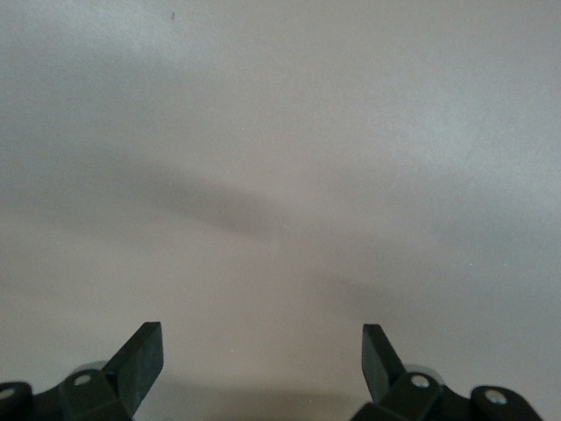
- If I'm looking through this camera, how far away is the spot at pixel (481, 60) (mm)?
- 243mm
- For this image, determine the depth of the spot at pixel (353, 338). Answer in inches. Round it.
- 12in
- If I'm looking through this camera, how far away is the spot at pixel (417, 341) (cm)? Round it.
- 32cm
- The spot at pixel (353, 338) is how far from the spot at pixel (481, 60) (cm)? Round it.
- 25cm
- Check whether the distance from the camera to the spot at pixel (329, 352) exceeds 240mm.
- yes
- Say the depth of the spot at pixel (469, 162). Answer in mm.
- 265mm
